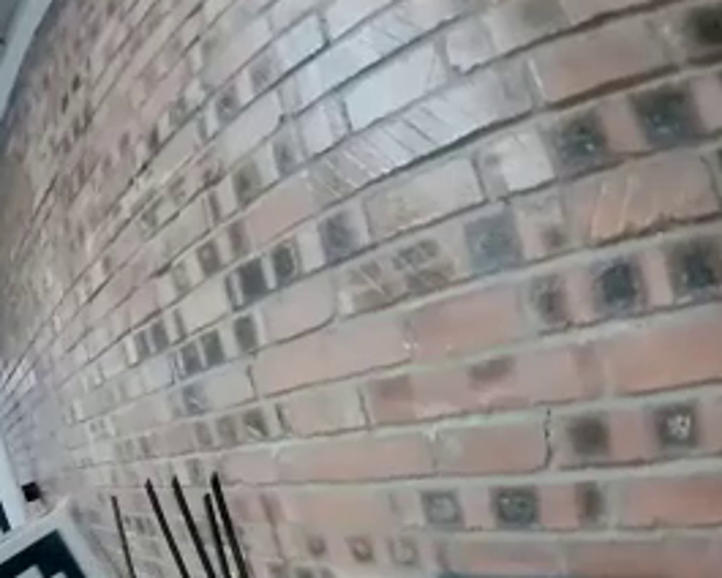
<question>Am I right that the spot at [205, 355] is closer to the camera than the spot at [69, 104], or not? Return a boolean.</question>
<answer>True</answer>
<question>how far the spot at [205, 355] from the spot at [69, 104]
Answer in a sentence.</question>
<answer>I get 775 mm.</answer>
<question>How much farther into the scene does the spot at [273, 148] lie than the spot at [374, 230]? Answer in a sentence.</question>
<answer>That's about 80 mm.</answer>
